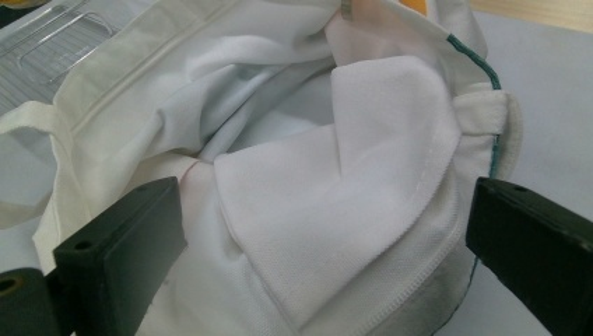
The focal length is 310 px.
1. In this photo, does the spot at x=575, y=171 lie less than 0.1m from the point the shot was taken from? Answer yes or no.
no
2. I want to know how far the spot at x=238, y=104 is from the camera.
roughly 0.229m
3. For the cloth at pixel x=329, y=196 and the spot at x=522, y=279, which is farther from the camera?
the cloth at pixel x=329, y=196
4. Find which of the spot at x=160, y=245 and the spot at x=509, y=160 lies farther from the camera.
the spot at x=509, y=160
5. Which is nearer to the camera, would you say: the spot at x=392, y=244 or the spot at x=189, y=55?
the spot at x=392, y=244
